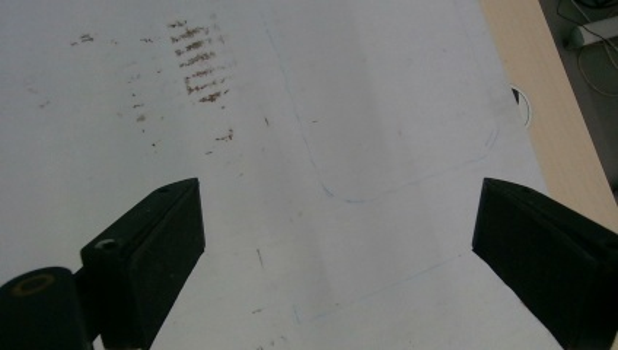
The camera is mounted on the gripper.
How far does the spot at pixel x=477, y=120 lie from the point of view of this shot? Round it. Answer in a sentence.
The depth of the spot at pixel x=477, y=120 is 0.28m.

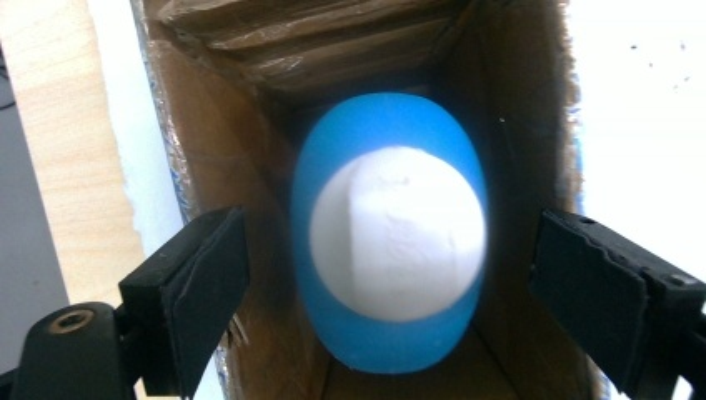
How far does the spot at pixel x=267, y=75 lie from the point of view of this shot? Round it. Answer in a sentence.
The depth of the spot at pixel x=267, y=75 is 0.16m.

